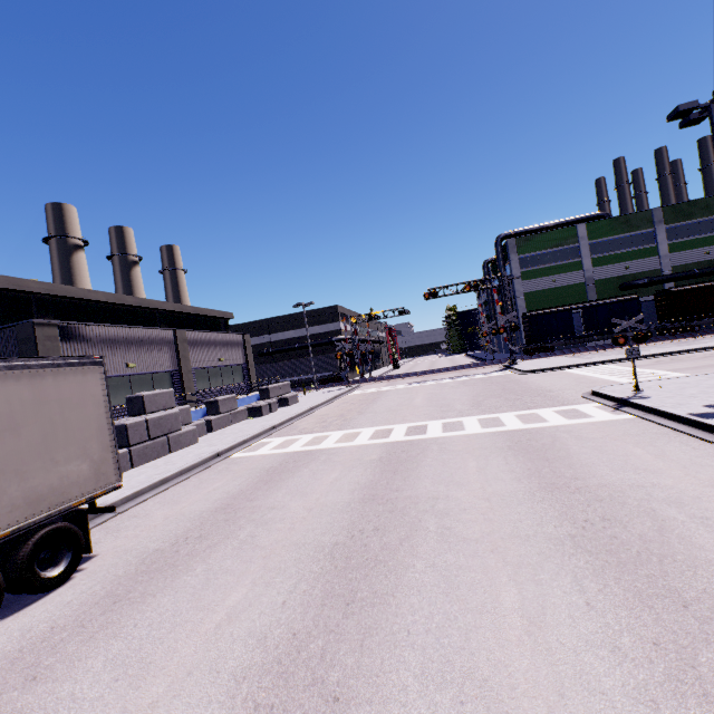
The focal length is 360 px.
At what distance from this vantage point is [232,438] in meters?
17.1

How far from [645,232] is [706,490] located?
160 feet

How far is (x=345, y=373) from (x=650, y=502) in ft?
108

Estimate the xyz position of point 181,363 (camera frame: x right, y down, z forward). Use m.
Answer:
(-10.97, 0.38, 22.28)

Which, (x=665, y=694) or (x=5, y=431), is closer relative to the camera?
(x=665, y=694)

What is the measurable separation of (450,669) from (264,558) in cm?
366

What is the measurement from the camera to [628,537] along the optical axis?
16.9 ft

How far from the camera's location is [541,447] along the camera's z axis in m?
9.66

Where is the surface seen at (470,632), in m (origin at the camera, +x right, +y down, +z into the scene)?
(1.24, 3.01, 3.91)

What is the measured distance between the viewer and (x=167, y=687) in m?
3.79

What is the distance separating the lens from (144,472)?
42.4 feet

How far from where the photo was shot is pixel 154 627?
4.79 metres

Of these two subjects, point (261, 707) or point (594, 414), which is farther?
point (594, 414)

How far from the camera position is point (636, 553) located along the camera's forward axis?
188 inches

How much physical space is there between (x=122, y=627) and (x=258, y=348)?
5053cm

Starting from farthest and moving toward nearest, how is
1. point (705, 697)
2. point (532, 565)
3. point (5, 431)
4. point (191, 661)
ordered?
point (5, 431)
point (532, 565)
point (191, 661)
point (705, 697)

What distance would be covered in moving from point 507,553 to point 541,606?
1091 millimetres

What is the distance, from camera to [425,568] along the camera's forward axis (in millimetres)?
5160

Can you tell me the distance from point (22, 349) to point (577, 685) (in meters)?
19.6

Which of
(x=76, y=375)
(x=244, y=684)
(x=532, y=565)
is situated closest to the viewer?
(x=244, y=684)

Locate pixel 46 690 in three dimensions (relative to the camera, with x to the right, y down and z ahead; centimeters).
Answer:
(-349, 375, 402)

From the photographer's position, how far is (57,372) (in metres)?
6.70

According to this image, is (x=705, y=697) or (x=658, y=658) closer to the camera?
(x=705, y=697)
